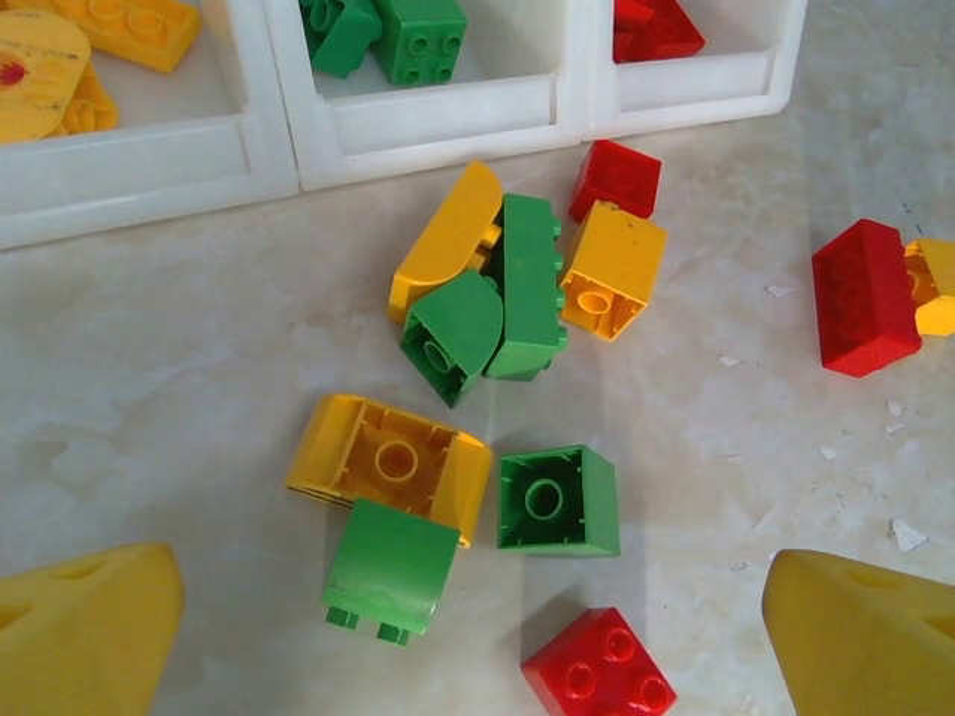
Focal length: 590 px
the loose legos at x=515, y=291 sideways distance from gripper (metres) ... right by 0.015
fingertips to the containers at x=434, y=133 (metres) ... left by 0.014, then up by 0.053, then forward by 0.167
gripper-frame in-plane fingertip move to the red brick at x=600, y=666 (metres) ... right by 0.038, then down by 0.084
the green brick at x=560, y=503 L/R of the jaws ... right
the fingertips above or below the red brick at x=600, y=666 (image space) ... above
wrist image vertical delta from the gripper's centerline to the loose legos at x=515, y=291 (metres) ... up by 0.004
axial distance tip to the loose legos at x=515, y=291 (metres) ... 0.126
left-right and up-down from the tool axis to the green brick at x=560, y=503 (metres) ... right by 0.028, then down by 0.049
